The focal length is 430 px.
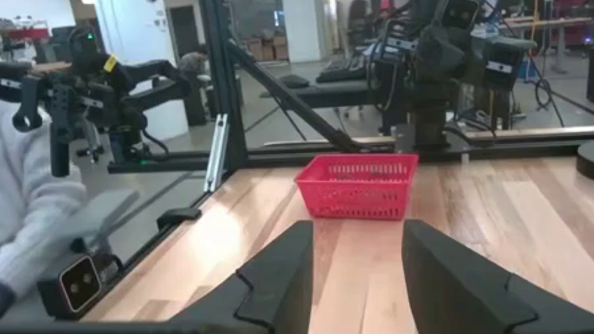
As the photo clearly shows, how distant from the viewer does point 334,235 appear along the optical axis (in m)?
0.528

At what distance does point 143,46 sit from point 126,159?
3219 mm

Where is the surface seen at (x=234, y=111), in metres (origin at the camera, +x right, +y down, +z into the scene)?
(-0.114, -0.102, 0.793)

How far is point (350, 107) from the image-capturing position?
128.7 cm

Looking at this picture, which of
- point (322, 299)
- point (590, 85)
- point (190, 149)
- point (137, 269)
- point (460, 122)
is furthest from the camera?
point (590, 85)

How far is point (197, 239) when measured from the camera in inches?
22.14

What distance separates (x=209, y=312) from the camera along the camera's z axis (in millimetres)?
62

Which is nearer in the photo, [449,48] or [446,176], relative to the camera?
[449,48]

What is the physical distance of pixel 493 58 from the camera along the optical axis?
550mm

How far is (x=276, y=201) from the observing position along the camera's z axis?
25.65 inches

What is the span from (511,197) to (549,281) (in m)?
0.198

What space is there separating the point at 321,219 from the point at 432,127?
294 mm

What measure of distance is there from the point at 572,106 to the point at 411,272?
459.5cm

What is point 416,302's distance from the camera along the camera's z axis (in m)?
0.094

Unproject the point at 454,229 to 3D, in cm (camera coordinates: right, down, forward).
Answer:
(19.0, 7.4, 50.5)

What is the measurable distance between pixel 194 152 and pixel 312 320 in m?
0.587

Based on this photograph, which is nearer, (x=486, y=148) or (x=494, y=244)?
(x=494, y=244)

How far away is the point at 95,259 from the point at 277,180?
336 mm

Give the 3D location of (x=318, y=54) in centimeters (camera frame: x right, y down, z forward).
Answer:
(23.5, -118.2, 450.4)

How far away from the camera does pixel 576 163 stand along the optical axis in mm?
639

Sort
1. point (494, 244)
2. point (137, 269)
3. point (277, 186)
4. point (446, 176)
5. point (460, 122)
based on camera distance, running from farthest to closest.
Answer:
point (460, 122)
point (277, 186)
point (446, 176)
point (137, 269)
point (494, 244)

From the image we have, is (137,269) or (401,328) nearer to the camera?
(401,328)

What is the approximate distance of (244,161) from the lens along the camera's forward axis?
82.5 cm
